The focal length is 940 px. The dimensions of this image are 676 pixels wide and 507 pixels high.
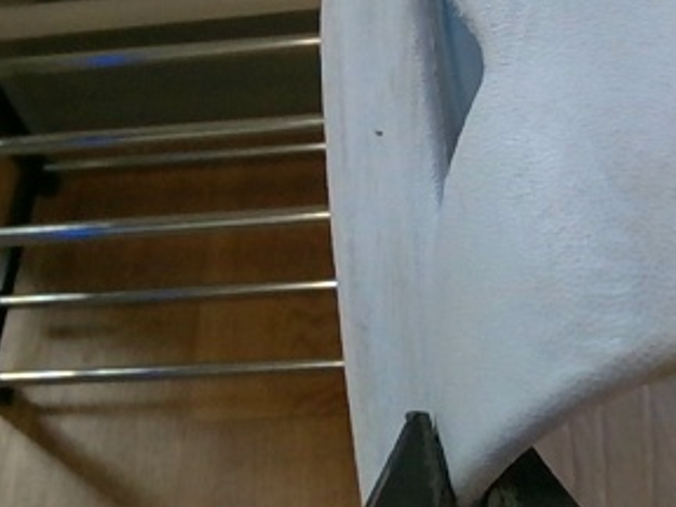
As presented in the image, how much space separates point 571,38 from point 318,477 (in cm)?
48.3

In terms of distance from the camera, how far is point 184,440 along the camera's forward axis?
572mm

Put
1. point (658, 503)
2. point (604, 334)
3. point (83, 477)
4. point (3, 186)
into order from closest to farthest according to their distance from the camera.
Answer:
point (604, 334) → point (658, 503) → point (83, 477) → point (3, 186)

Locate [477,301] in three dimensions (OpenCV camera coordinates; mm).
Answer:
(13, 4, 85)

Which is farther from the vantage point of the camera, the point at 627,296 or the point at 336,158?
the point at 336,158

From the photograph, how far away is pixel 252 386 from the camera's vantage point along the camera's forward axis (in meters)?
0.587

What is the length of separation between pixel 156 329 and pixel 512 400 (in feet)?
1.849

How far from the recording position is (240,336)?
61.6cm

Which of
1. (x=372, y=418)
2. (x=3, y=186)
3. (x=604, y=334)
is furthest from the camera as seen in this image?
(x=3, y=186)

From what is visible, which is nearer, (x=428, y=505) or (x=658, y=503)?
(x=428, y=505)

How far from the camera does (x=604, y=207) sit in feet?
0.263

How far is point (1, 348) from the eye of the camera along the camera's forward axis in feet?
2.058

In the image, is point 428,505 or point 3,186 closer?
point 428,505

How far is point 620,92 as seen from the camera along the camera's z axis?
0.284 ft

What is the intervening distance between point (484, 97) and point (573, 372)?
0.033m

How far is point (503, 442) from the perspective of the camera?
0.260ft

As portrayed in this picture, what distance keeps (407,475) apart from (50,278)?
61.4 centimetres

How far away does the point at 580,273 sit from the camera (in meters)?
0.078

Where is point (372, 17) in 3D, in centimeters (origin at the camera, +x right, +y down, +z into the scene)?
(0.4, -3.0, 11.8)

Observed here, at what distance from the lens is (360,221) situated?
115 millimetres

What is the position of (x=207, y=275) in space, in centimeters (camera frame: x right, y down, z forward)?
(-8.8, 1.5, 64.7)
